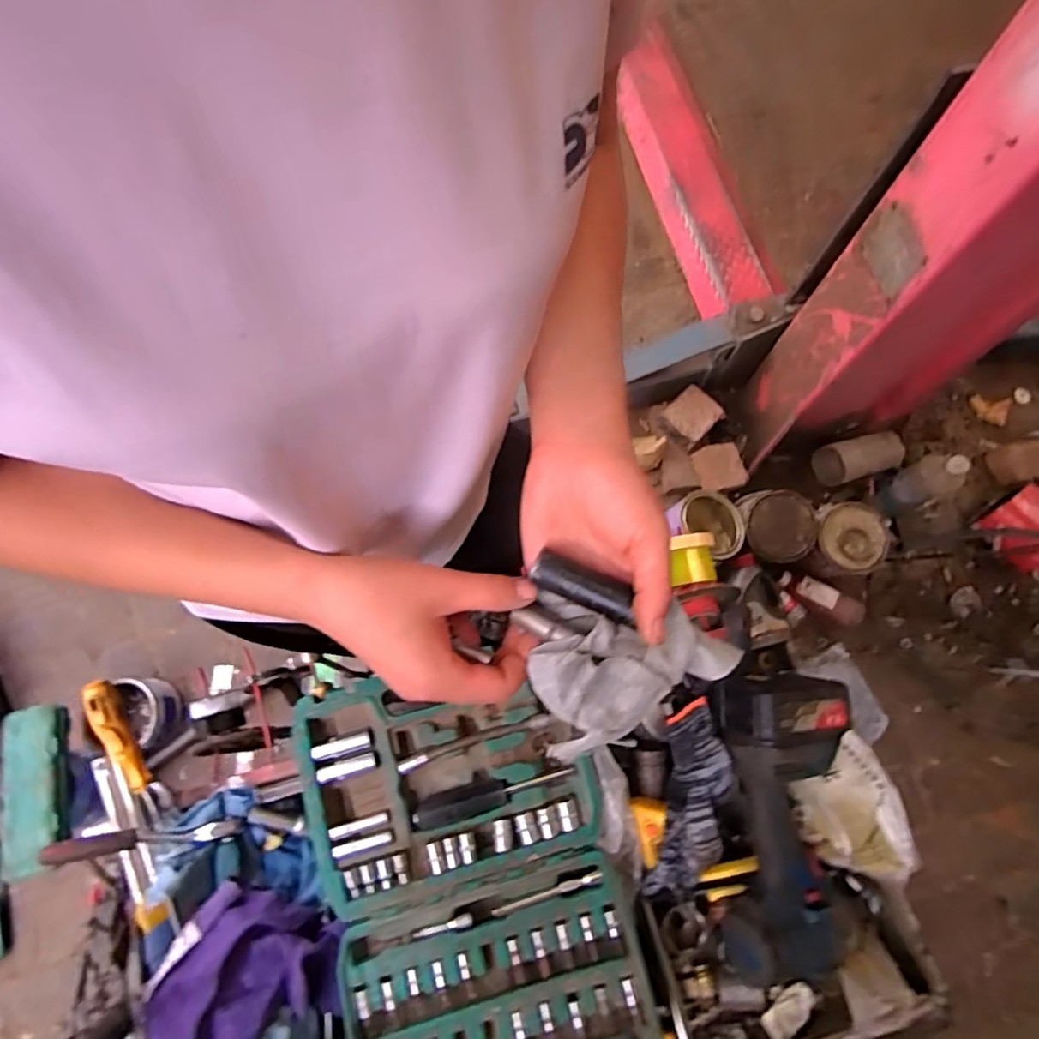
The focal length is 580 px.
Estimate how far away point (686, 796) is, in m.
0.512
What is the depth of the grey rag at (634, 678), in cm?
32.4
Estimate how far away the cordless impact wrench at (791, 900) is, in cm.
52.0
